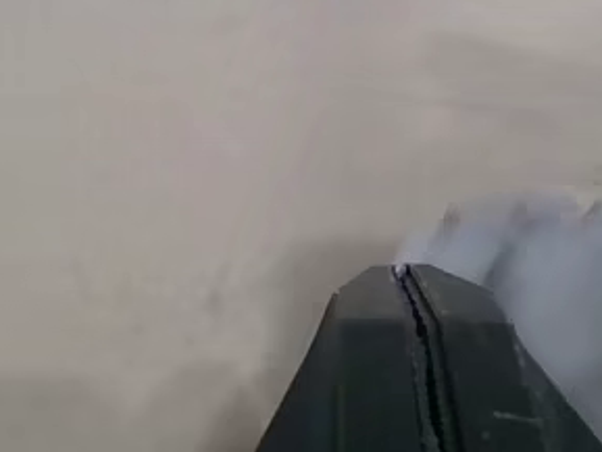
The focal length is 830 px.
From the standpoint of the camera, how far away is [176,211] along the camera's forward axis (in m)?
0.214

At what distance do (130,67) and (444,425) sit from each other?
0.229m

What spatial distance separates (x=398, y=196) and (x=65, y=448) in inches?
4.33

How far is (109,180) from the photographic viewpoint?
0.729 feet

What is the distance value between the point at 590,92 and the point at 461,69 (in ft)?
0.145

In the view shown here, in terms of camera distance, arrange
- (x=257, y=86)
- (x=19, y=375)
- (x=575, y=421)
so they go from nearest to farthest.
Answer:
(x=575, y=421), (x=19, y=375), (x=257, y=86)

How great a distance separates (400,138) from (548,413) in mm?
183

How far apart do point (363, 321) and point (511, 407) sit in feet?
0.054

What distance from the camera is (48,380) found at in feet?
0.551

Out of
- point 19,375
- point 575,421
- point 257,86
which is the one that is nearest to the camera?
point 575,421

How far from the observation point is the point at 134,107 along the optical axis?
0.254 metres

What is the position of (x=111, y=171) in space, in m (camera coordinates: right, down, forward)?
(-0.052, -0.015, 0.226)

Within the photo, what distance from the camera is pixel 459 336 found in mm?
75

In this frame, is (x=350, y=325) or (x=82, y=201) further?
(x=82, y=201)

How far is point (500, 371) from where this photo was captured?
71 millimetres

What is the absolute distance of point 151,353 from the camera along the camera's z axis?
0.175m

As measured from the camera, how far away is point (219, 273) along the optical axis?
19.6cm

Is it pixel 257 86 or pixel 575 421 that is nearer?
pixel 575 421

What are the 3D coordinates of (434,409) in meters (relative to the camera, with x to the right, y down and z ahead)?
(0.011, 0.015, 0.068)

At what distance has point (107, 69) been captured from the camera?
272 mm

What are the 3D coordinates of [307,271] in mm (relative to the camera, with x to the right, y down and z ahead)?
(1, 11, 198)

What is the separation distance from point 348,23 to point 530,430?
0.259 m
